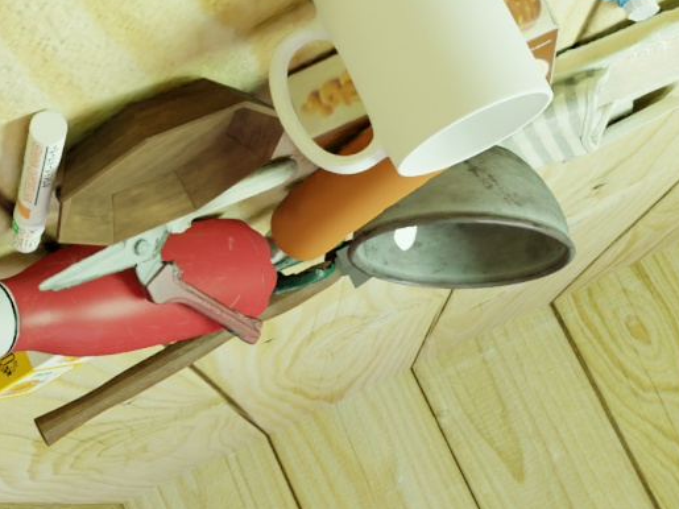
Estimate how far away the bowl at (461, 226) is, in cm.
78.6
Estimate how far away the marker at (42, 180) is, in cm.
58.8
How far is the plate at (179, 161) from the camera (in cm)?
60.5
